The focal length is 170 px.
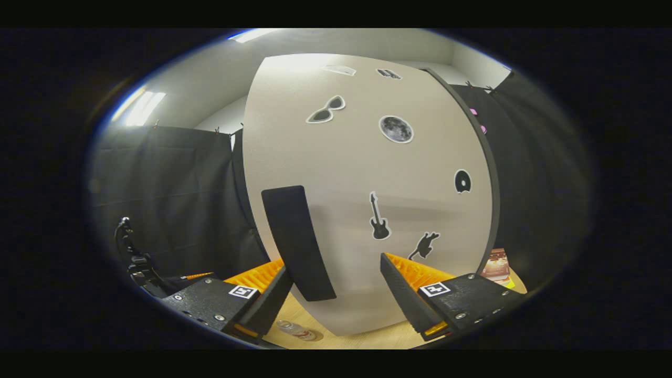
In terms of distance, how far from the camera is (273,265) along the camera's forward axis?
0.12 meters

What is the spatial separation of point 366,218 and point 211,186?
3.465 ft

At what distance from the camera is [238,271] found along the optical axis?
2.453 ft

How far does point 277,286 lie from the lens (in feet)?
0.31

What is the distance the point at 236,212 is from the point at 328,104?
86.8 cm

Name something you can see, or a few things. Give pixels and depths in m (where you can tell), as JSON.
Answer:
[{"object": "bottle", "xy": [298, 331]}, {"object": "wooden table", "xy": [367, 341]}, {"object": "cabinet door", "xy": [367, 210], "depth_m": 0.161}]

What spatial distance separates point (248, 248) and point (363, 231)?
3.119ft

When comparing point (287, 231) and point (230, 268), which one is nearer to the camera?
point (287, 231)

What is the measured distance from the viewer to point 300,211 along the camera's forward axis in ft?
0.38

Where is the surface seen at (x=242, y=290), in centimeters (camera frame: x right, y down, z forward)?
(-5.5, 6.4, 7.0)

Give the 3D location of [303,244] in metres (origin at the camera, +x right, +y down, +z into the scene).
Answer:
(-0.026, 0.044, 0.119)

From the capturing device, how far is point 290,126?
0.533ft

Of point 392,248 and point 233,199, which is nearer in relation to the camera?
point 392,248

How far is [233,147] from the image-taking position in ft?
2.88

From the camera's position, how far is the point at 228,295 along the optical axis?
0.198 ft

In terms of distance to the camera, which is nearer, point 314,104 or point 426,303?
point 426,303

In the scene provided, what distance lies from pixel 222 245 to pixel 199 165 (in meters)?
0.63

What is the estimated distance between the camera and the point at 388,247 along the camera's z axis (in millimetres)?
160
